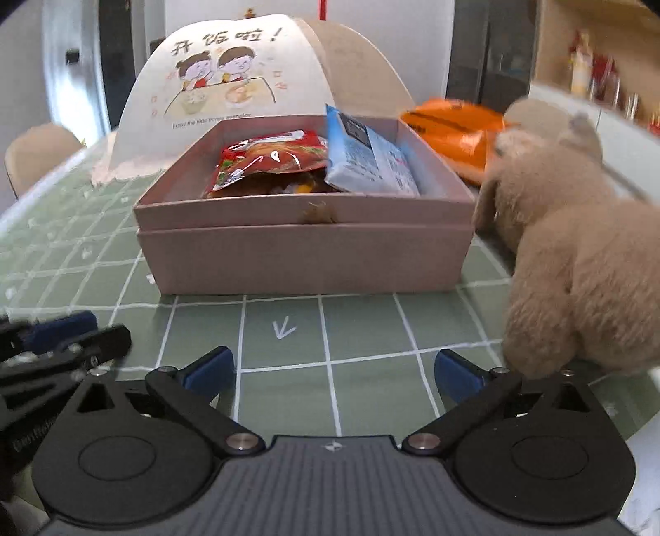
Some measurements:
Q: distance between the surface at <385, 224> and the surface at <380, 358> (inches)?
3in.
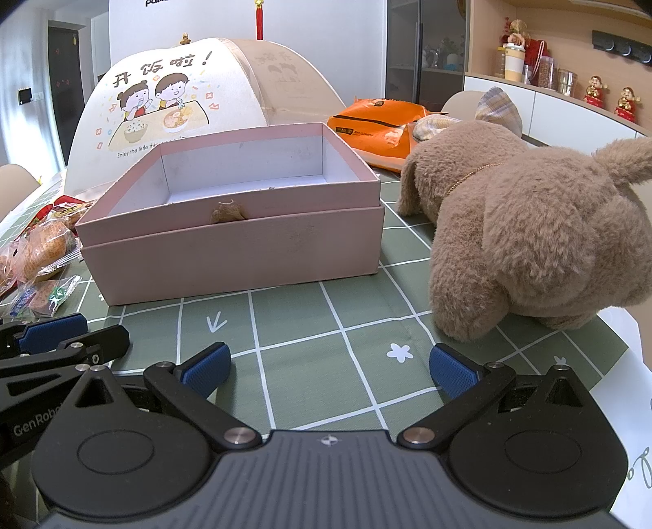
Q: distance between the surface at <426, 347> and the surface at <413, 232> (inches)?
5in.
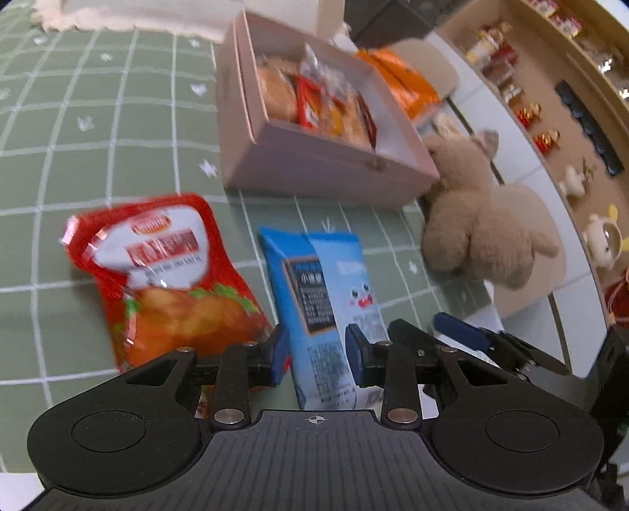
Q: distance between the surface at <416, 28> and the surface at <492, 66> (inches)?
17in.
